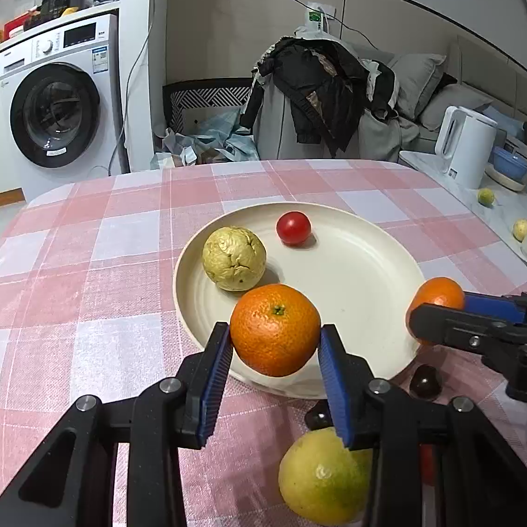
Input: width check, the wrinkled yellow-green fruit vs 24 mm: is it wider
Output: Yes.
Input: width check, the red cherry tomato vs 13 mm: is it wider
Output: Yes.
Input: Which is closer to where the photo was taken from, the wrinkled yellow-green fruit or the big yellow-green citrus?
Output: The big yellow-green citrus.
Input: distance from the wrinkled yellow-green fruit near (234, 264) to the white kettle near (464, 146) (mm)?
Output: Roughly 762 mm.
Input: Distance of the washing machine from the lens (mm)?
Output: Roughly 909 mm.
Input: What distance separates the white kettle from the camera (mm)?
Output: Roughly 622 mm.
